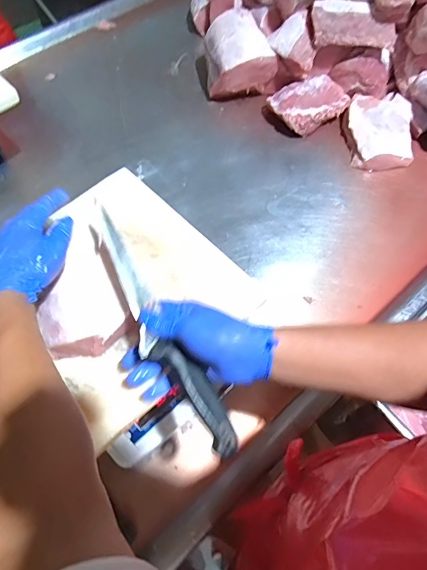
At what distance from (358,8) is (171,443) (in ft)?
3.019

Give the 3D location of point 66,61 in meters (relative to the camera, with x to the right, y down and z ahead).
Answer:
(-0.397, -0.605, 1.076)

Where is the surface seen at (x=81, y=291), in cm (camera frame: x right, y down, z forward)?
(-15.4, 0.8, 46.6)

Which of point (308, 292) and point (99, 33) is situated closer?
point (308, 292)

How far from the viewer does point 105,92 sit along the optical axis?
1007 mm

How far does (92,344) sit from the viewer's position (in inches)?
17.56

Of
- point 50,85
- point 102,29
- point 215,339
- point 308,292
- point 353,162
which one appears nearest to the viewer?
point 215,339

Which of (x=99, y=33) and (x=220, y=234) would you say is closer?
(x=220, y=234)

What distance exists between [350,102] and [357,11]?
0.173 meters

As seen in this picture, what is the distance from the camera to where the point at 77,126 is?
939 millimetres

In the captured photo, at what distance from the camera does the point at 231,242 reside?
0.769m

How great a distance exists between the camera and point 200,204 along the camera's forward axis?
2.662 ft

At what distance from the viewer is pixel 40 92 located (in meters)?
0.994

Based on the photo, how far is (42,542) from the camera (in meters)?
0.245

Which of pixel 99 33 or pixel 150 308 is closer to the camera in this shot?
pixel 150 308

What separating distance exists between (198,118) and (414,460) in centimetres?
86.4

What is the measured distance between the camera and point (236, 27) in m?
0.909

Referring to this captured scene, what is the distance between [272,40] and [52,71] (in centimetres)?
57.6

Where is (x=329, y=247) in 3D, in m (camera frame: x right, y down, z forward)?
(0.222, -0.072, 0.764)

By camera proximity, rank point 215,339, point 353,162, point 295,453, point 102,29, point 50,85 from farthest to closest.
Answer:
point 102,29
point 50,85
point 353,162
point 295,453
point 215,339

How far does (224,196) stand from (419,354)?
1.782ft

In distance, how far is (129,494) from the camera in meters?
0.581

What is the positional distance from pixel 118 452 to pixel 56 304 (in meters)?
0.230
